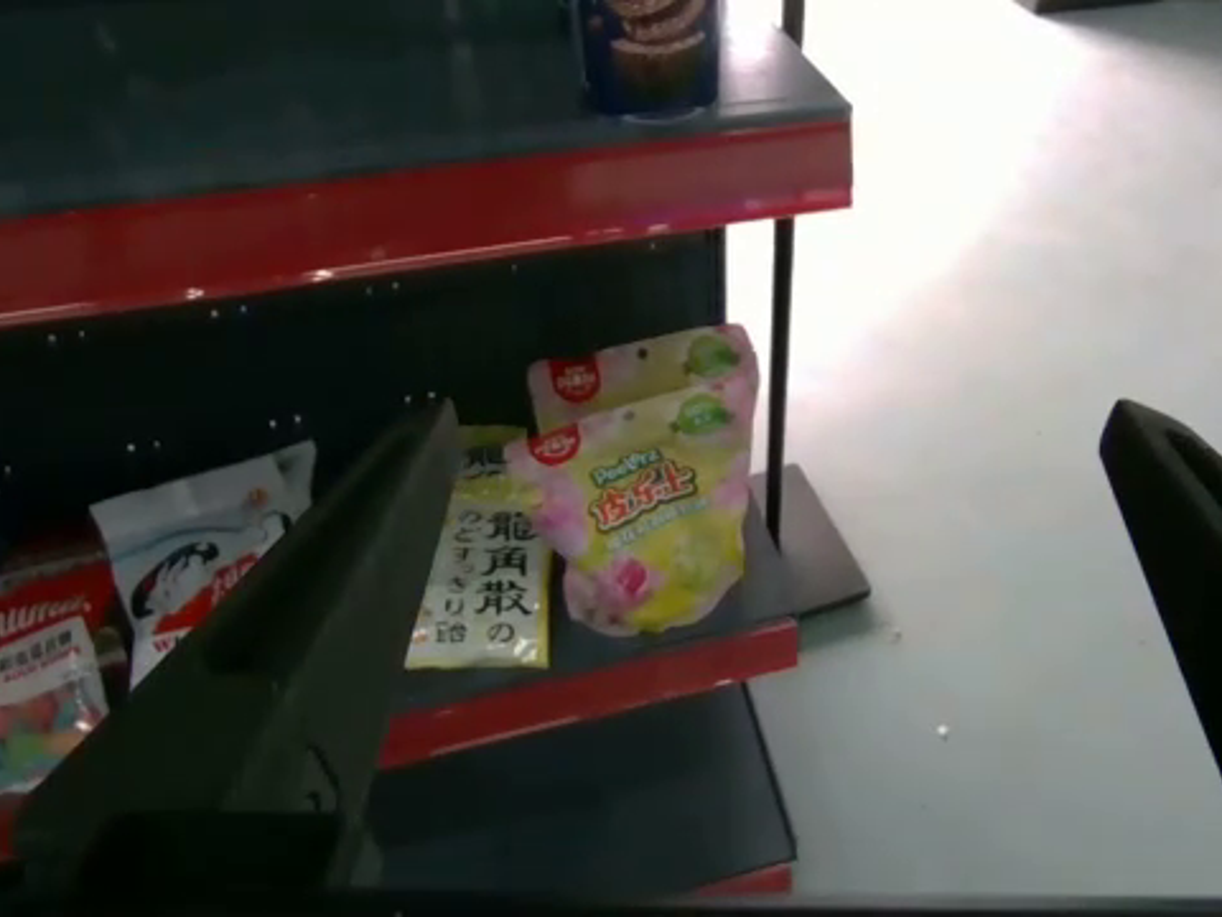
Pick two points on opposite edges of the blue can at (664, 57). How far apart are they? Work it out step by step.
Actual span ≈ 6.0 cm
Opposite edges: (581, 57), (719, 57)
Span in pixels = 719 − 581 = 138 px
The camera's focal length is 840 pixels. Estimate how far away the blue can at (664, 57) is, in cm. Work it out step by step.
Distance from the camera = focal length × actual span ÷ span in pixels = 840 × 6.0 ÷ 138 = 36.5 cm
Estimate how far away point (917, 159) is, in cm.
245.7
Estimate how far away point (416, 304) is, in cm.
75.0
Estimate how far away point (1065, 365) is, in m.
1.840
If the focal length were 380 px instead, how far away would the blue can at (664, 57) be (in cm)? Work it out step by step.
Distance from the camera = focal length × actual span ÷ span in pixels = 380 × 6.0 ÷ 138 = 16.5 cm
